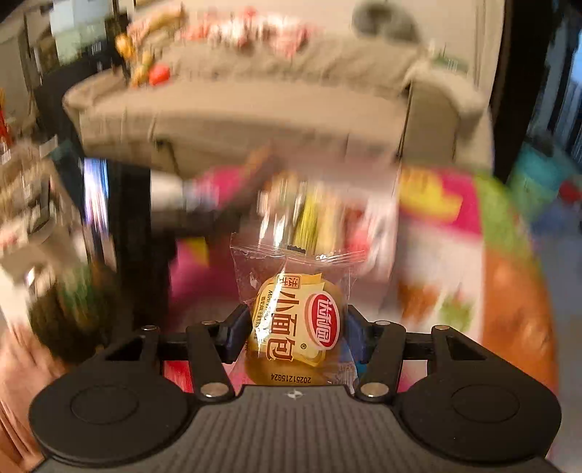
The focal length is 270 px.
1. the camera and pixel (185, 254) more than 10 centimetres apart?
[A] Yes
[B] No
[A]
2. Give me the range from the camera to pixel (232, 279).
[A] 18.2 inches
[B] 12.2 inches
[B]
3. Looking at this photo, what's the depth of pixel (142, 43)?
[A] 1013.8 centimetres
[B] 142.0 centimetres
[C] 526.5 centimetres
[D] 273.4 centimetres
[B]
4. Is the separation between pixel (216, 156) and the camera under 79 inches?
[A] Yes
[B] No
[A]
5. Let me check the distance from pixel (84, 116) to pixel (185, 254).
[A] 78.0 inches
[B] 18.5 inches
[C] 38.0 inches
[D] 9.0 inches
[A]
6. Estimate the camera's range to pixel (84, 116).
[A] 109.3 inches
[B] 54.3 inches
[B]
